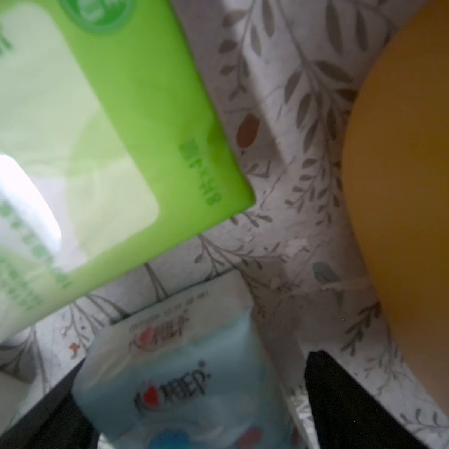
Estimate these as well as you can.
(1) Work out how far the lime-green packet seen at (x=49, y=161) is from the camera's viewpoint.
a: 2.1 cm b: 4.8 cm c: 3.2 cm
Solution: b
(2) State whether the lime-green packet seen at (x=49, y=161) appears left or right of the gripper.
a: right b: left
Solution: b
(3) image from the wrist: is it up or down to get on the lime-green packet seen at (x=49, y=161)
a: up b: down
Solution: a
